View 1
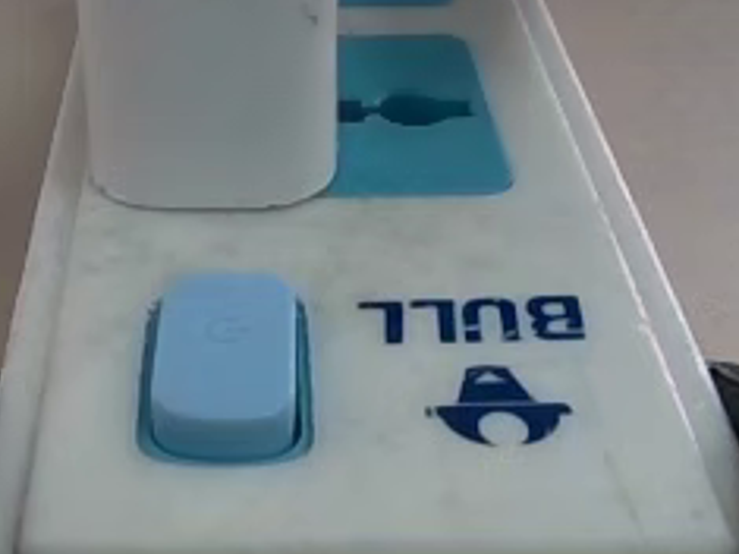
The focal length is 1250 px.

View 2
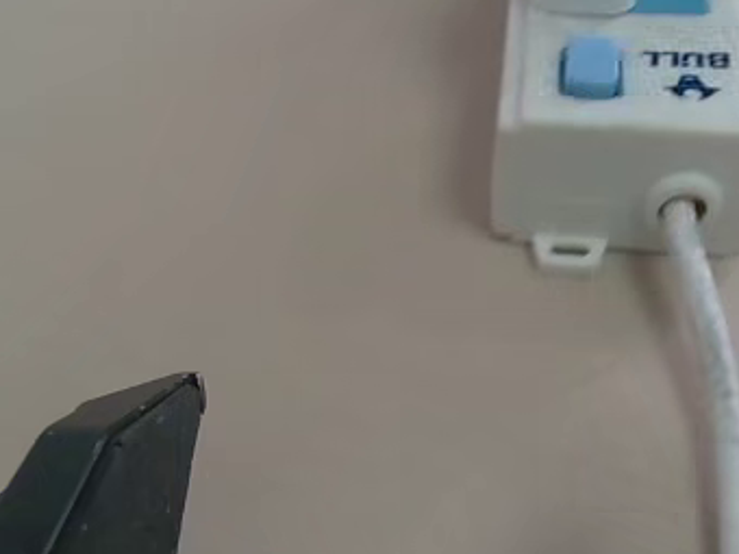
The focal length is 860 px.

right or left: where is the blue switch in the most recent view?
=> right
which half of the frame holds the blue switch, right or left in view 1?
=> left
